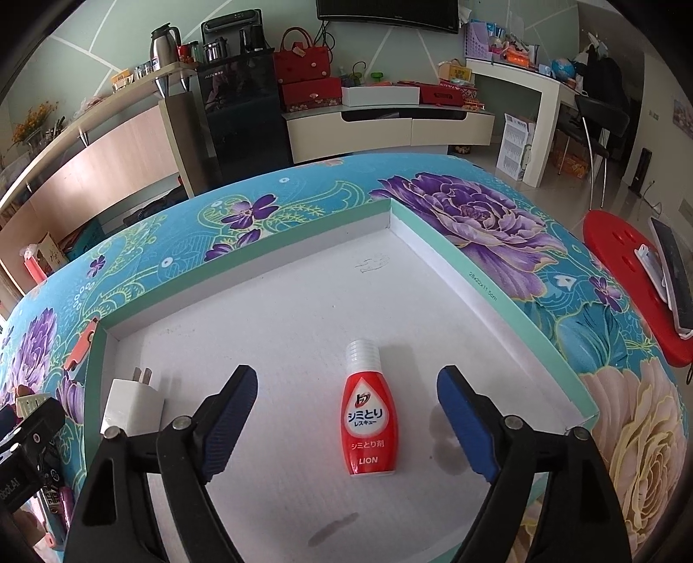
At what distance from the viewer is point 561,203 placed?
114.5 cm

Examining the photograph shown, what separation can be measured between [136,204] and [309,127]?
1123 millimetres

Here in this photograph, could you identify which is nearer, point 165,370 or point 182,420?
point 182,420

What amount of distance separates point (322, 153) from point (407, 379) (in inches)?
49.62

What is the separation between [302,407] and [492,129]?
198.4cm

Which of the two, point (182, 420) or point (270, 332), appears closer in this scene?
point (182, 420)

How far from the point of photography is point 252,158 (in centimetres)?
103.0

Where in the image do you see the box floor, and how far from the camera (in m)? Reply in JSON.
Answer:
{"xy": [433, 303], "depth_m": 0.180}

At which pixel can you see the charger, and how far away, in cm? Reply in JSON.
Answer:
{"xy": [130, 403], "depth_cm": 11.3}

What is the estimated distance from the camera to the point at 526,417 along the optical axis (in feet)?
0.390

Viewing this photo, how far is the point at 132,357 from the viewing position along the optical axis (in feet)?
0.543

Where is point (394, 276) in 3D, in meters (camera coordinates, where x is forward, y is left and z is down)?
(0.200, -0.038, -0.017)

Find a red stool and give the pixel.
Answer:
(628, 277)

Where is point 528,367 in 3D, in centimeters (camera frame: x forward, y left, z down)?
(13.5, -11.6, 4.4)

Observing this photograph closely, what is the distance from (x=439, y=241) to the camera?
0.186 m

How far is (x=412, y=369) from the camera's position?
0.150m

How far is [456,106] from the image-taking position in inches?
47.02

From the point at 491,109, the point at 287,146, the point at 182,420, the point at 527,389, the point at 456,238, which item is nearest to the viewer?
the point at 182,420

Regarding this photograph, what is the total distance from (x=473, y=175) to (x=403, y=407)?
33.3 centimetres

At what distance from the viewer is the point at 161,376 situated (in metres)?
0.155

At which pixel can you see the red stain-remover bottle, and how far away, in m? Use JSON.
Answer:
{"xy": [370, 416], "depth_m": 0.114}
